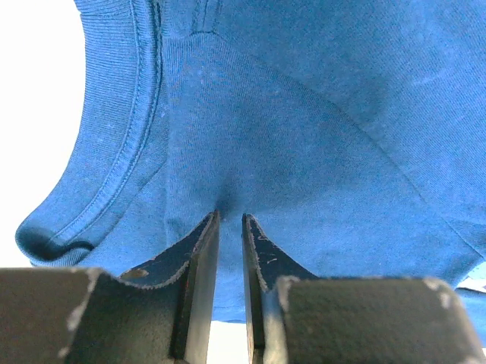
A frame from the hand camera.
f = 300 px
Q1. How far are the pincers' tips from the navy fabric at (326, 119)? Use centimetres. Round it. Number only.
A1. 7

